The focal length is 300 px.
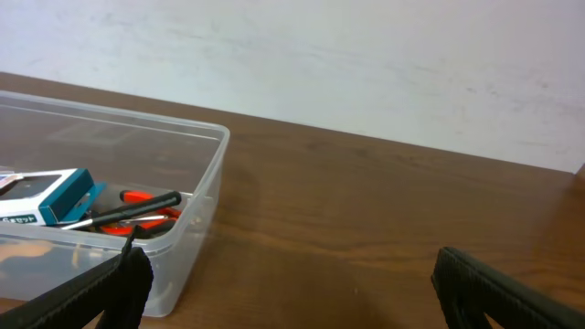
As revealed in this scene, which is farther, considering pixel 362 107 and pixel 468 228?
pixel 362 107

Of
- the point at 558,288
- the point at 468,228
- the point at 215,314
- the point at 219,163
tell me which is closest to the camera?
the point at 215,314

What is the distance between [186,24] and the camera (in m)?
0.519

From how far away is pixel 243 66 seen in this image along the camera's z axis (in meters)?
0.548

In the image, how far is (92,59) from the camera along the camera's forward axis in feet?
1.875

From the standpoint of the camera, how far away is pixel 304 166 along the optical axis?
1.584 ft

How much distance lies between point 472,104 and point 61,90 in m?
0.801

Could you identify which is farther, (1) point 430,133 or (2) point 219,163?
(1) point 430,133

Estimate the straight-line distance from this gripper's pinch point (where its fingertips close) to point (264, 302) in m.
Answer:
0.197

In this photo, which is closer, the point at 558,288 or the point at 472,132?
the point at 558,288

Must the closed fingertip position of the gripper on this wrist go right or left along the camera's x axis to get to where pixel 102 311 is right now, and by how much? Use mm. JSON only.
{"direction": "left", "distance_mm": 47}

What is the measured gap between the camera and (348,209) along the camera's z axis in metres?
0.403

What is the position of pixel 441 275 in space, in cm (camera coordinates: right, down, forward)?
(4.8, 3.5, 9.3)

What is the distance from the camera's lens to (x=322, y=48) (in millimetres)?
517

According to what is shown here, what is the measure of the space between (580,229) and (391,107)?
0.342 metres

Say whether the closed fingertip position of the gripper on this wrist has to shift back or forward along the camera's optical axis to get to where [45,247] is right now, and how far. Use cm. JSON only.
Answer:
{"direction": "forward", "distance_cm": 10.3}

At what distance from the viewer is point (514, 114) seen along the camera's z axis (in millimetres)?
557

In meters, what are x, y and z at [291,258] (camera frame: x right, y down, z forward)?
(0.001, 0.101, 0.316)

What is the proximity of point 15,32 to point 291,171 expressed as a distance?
1.938 feet

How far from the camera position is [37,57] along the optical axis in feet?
1.904

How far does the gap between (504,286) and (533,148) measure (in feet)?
2.241

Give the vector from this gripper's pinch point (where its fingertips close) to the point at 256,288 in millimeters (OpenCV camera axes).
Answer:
(-31, 83, 184)

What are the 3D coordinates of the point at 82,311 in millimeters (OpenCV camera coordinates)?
(-47, 33, 66)

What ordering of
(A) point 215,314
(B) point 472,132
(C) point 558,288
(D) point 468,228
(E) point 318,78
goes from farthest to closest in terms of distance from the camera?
(B) point 472,132 > (E) point 318,78 > (D) point 468,228 > (C) point 558,288 > (A) point 215,314

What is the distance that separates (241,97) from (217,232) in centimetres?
32.4

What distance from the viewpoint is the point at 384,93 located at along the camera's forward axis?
55.5 centimetres

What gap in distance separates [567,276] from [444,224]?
0.140 m
